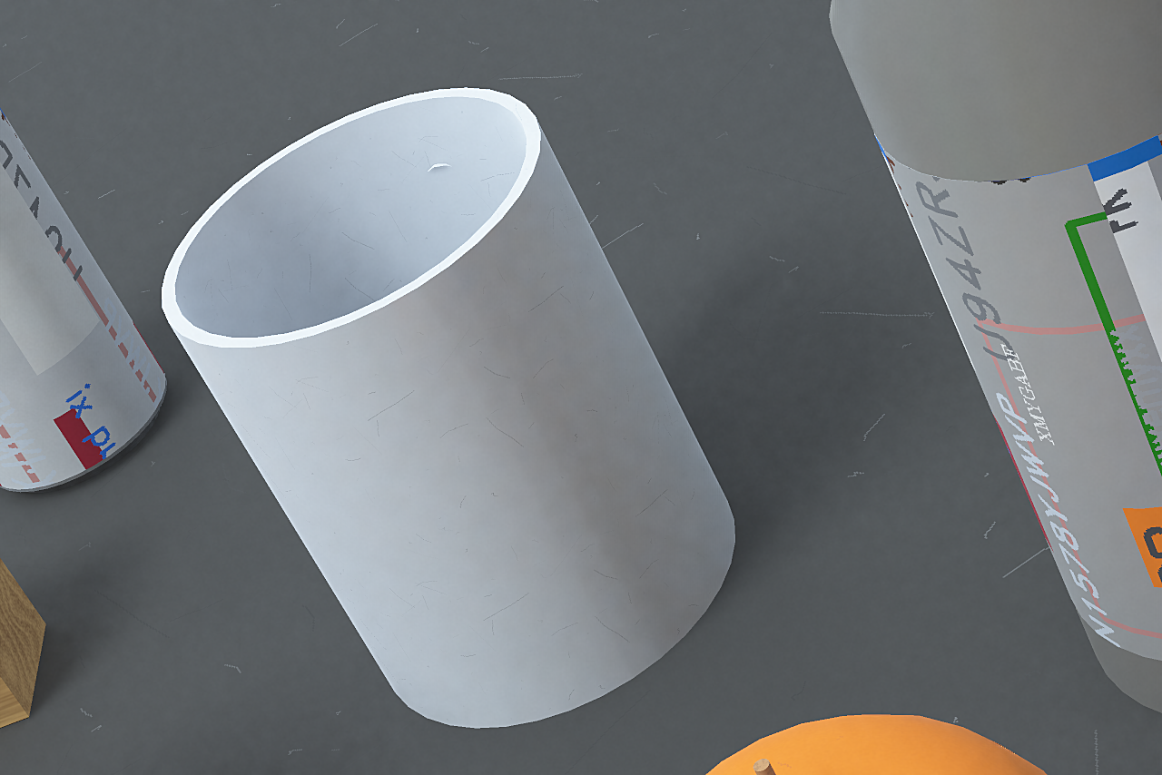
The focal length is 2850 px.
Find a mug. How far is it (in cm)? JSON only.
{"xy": [455, 407], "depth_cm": 53.9}
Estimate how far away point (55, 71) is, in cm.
96.1
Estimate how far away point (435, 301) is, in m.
0.529
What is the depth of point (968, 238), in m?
0.453
